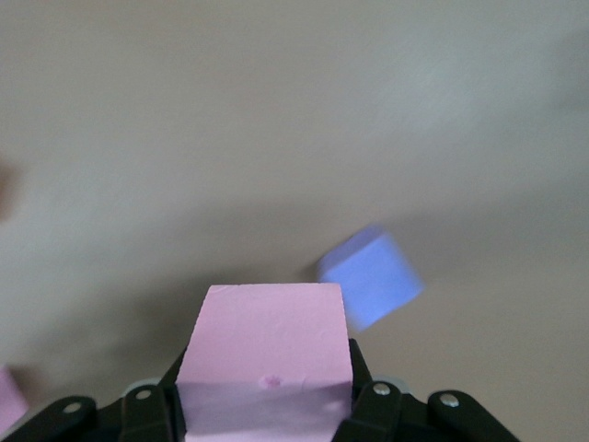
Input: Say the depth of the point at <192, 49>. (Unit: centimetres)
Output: 32.1 centimetres from the camera.
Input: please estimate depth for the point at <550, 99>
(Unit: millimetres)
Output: Looks like 314 millimetres.
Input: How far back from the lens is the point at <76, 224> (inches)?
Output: 13.8 inches or so.
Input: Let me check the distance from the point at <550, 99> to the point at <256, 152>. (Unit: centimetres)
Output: Somewhere around 26.8 centimetres.
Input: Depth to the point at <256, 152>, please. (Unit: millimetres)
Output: 334 millimetres, roughly.
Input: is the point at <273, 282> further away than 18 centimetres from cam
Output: yes
